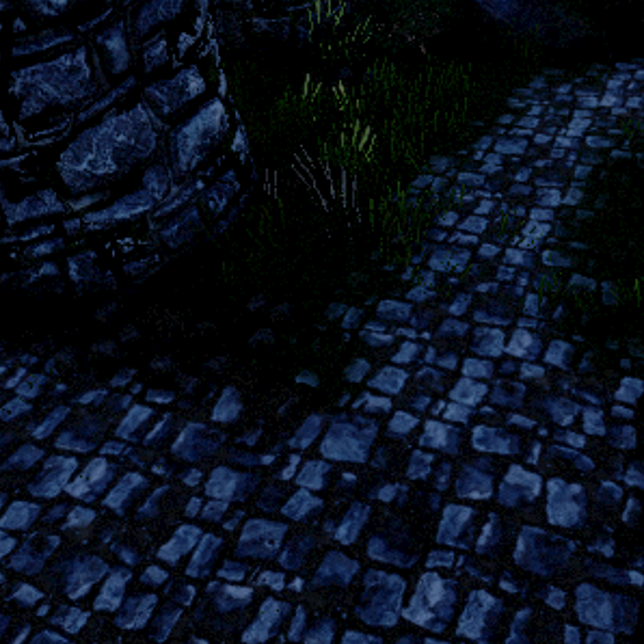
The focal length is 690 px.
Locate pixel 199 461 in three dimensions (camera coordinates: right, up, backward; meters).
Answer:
(-0.97, -1.14, -5.45)

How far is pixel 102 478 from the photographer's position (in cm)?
537

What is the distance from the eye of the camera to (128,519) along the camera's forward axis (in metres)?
5.07

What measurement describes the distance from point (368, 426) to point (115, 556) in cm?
215

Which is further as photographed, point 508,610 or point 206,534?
point 206,534

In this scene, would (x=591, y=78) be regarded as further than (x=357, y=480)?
Yes

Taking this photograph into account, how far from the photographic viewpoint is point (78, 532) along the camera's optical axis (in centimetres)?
500

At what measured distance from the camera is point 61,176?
6.61 meters

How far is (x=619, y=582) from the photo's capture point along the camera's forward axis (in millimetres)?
4410

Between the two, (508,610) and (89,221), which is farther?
(89,221)

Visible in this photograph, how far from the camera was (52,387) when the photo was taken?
242 inches

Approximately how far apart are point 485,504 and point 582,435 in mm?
1137

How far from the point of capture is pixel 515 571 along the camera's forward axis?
14.7ft

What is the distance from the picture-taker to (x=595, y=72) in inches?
435

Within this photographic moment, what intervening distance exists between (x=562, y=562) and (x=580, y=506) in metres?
0.51

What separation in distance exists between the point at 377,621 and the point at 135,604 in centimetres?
164

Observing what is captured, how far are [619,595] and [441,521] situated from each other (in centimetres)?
124

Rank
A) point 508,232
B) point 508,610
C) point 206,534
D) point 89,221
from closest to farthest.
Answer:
point 508,610 → point 206,534 → point 89,221 → point 508,232

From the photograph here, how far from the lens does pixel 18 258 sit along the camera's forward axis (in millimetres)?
6883

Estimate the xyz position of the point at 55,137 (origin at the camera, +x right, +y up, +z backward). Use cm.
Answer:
(-239, 162, -640)

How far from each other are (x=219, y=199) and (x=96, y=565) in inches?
177

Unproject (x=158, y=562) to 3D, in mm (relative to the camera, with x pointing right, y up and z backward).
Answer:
(-1154, -1726, -4776)

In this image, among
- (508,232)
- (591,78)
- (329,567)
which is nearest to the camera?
(329,567)
